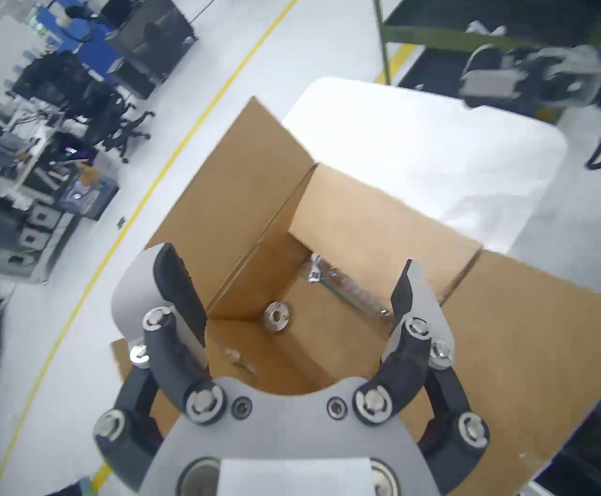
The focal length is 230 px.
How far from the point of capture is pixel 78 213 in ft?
7.461

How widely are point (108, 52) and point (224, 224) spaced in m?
4.724

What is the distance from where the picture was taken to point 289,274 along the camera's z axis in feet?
1.516

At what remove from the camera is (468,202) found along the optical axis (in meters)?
0.377

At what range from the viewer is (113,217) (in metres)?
2.260

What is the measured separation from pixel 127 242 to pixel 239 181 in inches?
87.36

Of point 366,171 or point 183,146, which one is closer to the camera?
point 366,171

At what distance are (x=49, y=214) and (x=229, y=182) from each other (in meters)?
3.435

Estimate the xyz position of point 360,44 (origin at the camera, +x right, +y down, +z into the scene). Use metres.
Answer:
(0.471, -1.445, 1.488)

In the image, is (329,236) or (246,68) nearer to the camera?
(329,236)

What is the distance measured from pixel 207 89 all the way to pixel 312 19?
1174 millimetres

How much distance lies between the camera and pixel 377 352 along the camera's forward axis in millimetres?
372

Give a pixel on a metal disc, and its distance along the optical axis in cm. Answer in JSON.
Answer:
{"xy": [276, 315], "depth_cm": 46.8}

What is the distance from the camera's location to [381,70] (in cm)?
134.6

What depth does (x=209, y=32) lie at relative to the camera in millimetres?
2704

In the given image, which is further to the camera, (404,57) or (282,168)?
(404,57)

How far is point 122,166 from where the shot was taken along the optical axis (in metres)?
2.533

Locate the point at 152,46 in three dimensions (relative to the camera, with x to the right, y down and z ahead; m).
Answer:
(-1.727, -2.499, 2.536)

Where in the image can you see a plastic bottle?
(349, 290)
